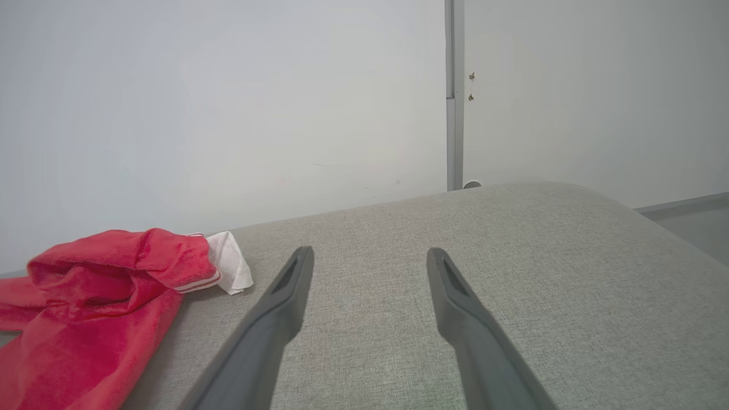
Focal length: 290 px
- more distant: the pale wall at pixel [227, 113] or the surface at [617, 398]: pale wall at pixel [227, 113]
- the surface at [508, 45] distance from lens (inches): 20
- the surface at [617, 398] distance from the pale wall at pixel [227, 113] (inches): 22
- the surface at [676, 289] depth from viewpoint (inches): 8
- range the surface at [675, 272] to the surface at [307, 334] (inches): 12
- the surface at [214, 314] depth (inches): 10
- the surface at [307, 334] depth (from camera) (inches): 8
